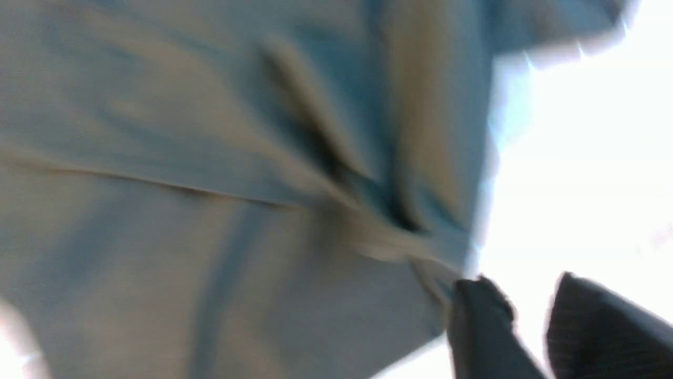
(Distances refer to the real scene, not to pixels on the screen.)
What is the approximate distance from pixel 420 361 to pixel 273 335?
108 millimetres

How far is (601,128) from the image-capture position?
0.364 metres

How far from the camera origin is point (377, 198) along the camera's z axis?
1.015 feet

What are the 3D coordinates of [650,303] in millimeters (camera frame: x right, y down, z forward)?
(256, 89, 391)

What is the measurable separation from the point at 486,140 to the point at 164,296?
0.231 meters

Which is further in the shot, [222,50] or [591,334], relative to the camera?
[222,50]

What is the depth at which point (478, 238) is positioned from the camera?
1.111 ft

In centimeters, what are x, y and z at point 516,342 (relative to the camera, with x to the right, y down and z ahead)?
(3.4, 2.8, 9.0)

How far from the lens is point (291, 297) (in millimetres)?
304

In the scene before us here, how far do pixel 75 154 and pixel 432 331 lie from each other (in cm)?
25.1

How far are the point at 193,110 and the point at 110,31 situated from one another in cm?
5.7

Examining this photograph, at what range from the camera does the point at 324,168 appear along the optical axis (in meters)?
0.299

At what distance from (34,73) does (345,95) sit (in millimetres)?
168

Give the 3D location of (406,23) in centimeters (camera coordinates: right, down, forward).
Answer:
(4.3, -10.9, 30.3)

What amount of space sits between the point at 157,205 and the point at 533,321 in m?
0.279

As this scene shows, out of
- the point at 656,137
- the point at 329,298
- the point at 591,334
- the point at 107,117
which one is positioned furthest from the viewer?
the point at 656,137

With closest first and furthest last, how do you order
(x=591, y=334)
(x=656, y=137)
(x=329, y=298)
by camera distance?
1. (x=591, y=334)
2. (x=329, y=298)
3. (x=656, y=137)

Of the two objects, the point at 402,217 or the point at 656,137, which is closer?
the point at 402,217

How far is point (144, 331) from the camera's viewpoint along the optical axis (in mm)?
281

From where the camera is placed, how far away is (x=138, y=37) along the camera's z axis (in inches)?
10.11

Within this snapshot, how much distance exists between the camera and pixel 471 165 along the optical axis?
32.0 centimetres

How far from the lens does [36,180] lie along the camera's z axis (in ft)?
0.829
